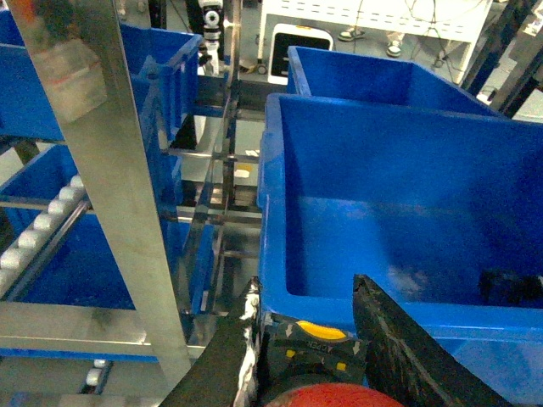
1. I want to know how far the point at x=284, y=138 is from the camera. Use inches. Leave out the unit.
20
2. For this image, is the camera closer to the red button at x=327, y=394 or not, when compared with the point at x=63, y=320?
yes
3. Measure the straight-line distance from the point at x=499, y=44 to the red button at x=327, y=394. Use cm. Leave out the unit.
103
